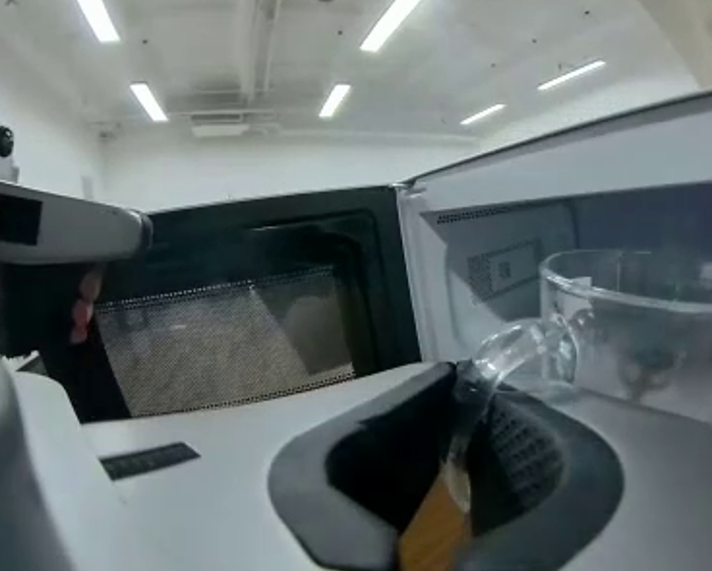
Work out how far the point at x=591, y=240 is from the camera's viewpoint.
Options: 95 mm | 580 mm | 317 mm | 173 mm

317 mm

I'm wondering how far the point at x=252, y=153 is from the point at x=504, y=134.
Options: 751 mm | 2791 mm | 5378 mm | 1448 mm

5378 mm

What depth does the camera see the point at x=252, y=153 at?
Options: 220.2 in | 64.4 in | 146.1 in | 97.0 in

220.2 in

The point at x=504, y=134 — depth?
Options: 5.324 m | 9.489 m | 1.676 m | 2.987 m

5.324 m

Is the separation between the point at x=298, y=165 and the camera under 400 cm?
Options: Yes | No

No

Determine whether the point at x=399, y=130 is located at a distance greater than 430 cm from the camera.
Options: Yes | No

Yes

